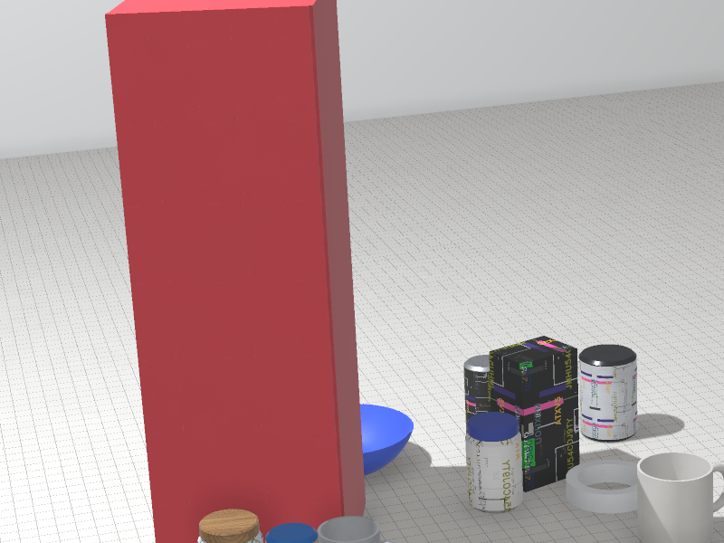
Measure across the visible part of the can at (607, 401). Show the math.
True size ≈ 12.6 cm
Opposite edges: (607, 344), (607, 442)
Size in the image = 442 − 344 = 98 px
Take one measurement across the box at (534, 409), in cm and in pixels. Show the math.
True size ≈ 18.0 cm
Opposite edges: (532, 339), (537, 487)
Size in the image = √((537 − 532)² + (487 − 339)²) = 148 px
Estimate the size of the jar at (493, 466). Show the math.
True size ≈ 11.8 cm
Opposite edges: (492, 412), (495, 512)
Size in the image = √((495 − 492)² + (512 − 412)²) = 100 px
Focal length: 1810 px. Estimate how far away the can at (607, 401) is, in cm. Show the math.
Depth = focal length × true size / size in the image = 1810 × 12.6 / 98 = 232.7 cm
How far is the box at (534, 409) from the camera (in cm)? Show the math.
Depth = focal length × true size / size in the image = 1810 × 18.0 / 148 = 220.1 cm
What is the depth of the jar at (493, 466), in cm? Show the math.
Depth = focal length × true size / size in the image = 1810 × 11.8 / 100 = 213.6 cm
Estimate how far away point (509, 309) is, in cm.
285.1
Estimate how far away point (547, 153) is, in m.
3.83
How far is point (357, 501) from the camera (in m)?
2.08
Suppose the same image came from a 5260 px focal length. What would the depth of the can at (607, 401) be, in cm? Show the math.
Depth = focal length × true size / size in the image = 5260 × 12.6 / 98 = 676.3 cm
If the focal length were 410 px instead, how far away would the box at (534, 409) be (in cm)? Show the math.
Depth = focal length × true size / size in the image = 410 × 18.0 / 148 = 49.9 cm
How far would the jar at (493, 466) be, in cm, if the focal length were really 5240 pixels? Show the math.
Depth = focal length × true size / size in the image = 5240 × 11.8 / 100 = 618.3 cm
